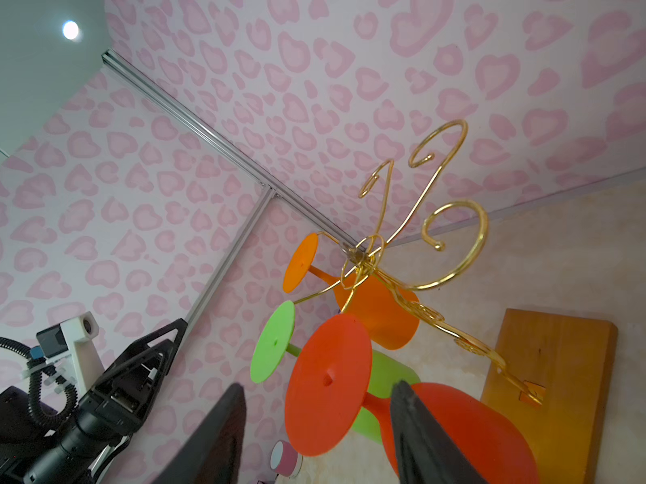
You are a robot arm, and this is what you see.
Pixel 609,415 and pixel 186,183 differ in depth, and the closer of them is pixel 609,415.
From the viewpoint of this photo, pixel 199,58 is 63.7 centimeters away.
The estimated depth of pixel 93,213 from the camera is 68.3 centimeters.
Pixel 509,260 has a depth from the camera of 49.8 centimeters.
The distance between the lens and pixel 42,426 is 29.3 centimeters.
